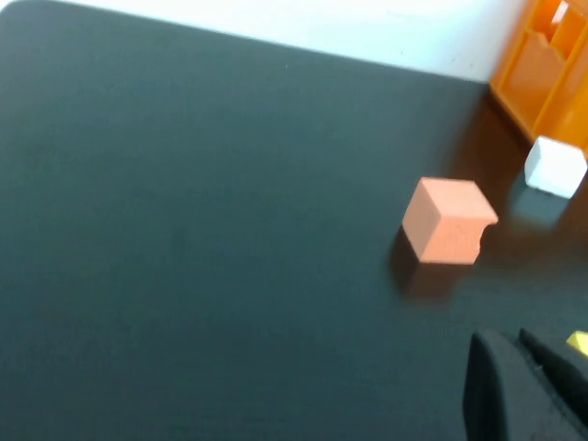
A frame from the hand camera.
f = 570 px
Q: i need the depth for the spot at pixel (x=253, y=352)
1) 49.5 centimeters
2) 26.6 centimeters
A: 2) 26.6 centimeters
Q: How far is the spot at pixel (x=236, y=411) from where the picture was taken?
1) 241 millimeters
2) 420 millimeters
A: 1) 241 millimeters
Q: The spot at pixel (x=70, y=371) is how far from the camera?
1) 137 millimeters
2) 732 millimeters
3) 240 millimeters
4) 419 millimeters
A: 3) 240 millimeters
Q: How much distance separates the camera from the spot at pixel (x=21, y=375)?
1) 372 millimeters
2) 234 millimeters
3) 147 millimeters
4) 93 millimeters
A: 2) 234 millimeters
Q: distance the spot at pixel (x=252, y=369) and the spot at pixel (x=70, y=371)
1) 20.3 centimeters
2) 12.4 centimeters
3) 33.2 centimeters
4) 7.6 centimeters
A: 4) 7.6 centimeters
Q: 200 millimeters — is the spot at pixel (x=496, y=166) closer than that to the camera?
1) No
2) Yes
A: 1) No
